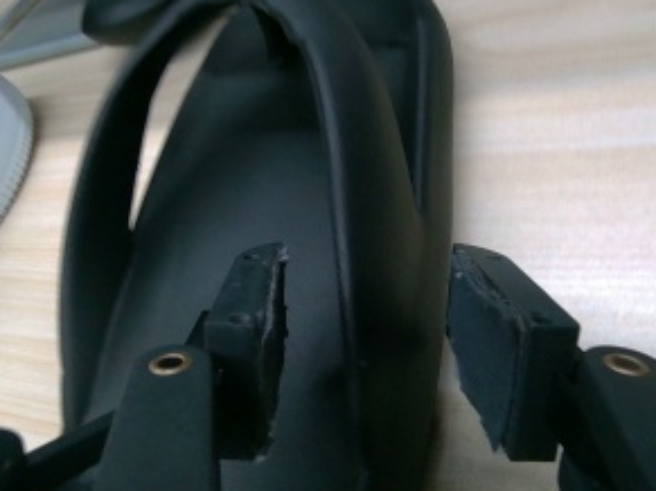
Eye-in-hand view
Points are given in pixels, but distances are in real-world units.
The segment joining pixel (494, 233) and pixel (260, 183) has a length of 0.085 m.
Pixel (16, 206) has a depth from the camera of 0.252 m.
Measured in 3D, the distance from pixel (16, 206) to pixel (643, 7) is 0.293 m.
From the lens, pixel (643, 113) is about 0.150 m away.
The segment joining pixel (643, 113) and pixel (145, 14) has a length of 0.235 m.
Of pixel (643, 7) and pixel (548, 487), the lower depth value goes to pixel (548, 487).
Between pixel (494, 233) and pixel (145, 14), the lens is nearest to pixel (494, 233).
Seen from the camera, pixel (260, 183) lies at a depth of 0.181 m.
